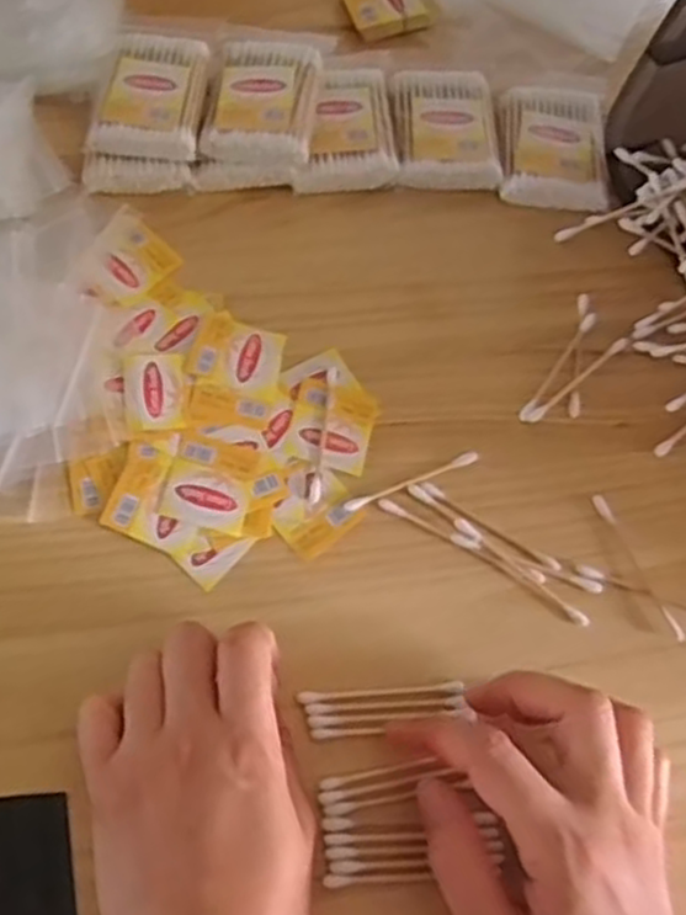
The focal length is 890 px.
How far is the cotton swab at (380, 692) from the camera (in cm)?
38.5
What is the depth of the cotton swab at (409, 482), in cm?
42.7
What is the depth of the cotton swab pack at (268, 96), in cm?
49.2
